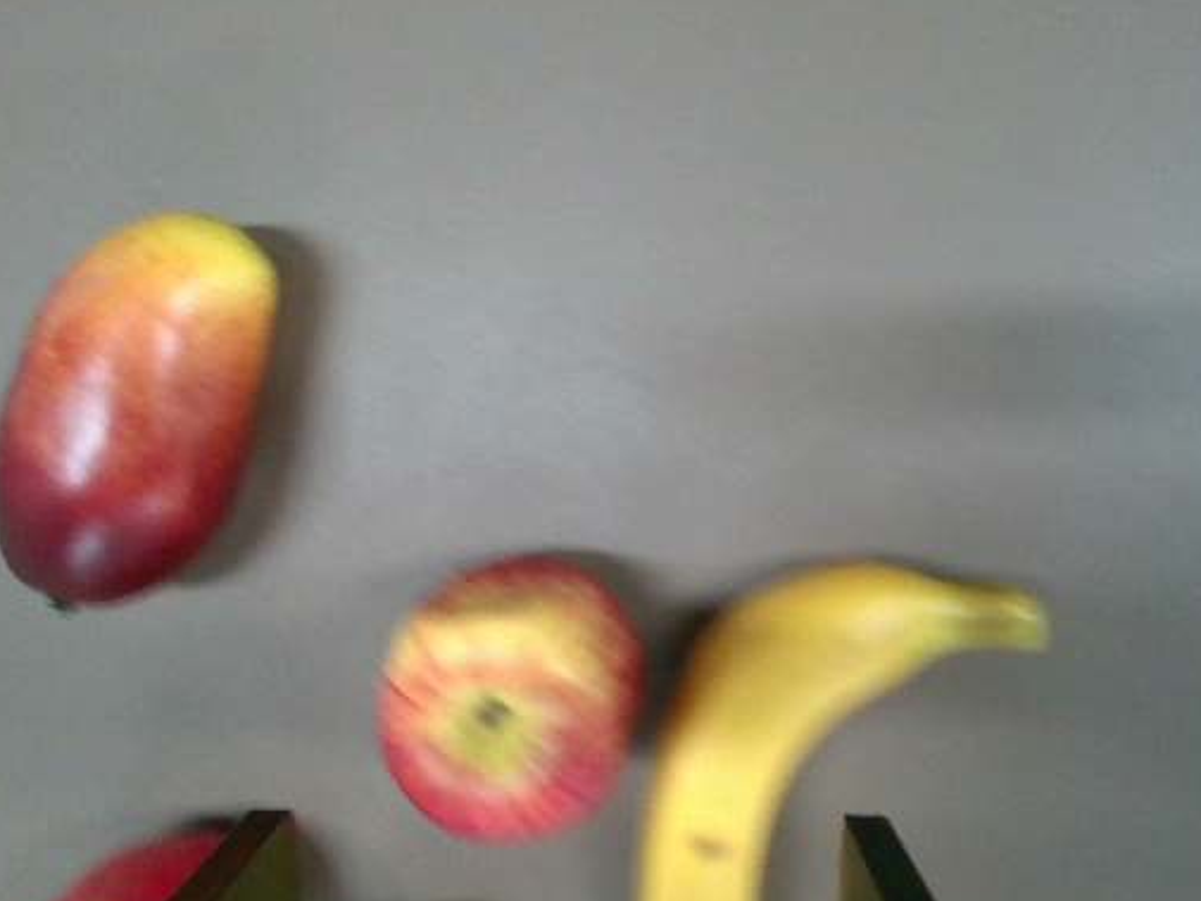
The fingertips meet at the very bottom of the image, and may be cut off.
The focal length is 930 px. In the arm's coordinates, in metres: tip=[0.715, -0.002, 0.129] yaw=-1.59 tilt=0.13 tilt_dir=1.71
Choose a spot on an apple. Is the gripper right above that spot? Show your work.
Apple: pixel (514, 666)
Spot straight below the gripper: (624, 724)
Offset right in the picture ≈ -0.026 m
Offset up in the picture ≈ 0.017 m
Picture right, in the arm's axes = (cos(yaw), sin(yaw)) = (cos(-1.59), sin(-1.59)) = (-0.019, -1.000)
Picture up, in the arm's axes = (-sin(yaw), cos(yaw)) = (1.000, -0.019)
Move = offset right × picture right + offset up × picture up = -0.026 × (-0.019, -1.000) + 0.017 × (1.000, -0.019) = (0.017, 0.026) m
New position = tip + move = (0.715, -0.002) + (0.017, 0.026) = (0.732, 0.024) m
Distance to move = √(0.017² + 0.026²) = 0.031 m
Lined up (within 0.02 m)? 0.031 ≥ 0.02, so no
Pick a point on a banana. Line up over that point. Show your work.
Banana: pixel (812, 647)
Spot straight below the gripper: (624, 724)
Offset right in the picture ≈ 0.049 m
Offset up in the picture ≈ 0.016 m
Picture right, in the arm's axes = (cos(yaw), sin(yaw)) = (cos(-1.59), sin(-1.59)) = (-0.019, -1.000)
Picture up, in the arm's axes = (-sin(yaw), cos(yaw)) = (1.000, -0.019)
Move = offset right × picture right + offset up × picture up = 0.049 × (-0.019, -1.000) + 0.016 × (1.000, -0.019) = (0.015, -0.049) m
New position = tip + move = (0.715, -0.002) + (0.015, -0.049) = (0.730, -0.051) m
Distance to move = √(0.015² + (-0.049)²) = 0.051 m
Already lined up (within 0.02 m)? 0.051 ≥ 0.02, so no
